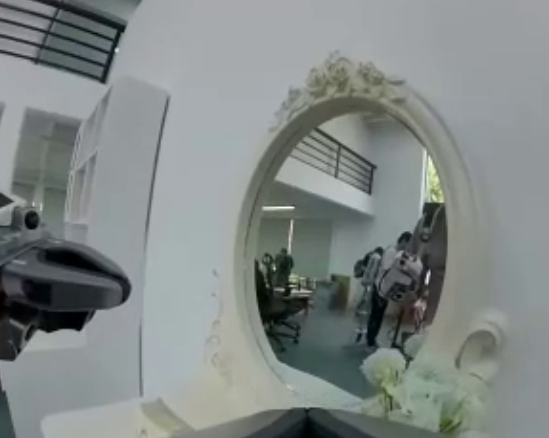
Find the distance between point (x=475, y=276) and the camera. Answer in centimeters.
about 31.2cm

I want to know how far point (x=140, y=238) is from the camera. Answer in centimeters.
about 123.8cm

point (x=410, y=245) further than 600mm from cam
no

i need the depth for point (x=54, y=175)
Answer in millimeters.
about 3488mm

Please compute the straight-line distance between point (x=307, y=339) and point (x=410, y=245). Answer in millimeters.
about 281mm

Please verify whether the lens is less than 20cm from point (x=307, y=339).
no

